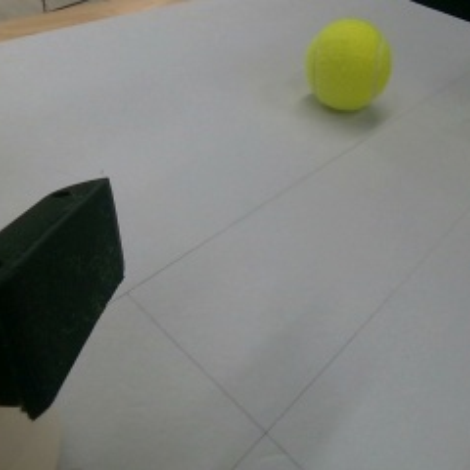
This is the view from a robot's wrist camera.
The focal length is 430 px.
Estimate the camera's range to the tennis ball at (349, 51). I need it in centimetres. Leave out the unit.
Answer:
29.9
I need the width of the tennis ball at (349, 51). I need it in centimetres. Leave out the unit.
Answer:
6.3
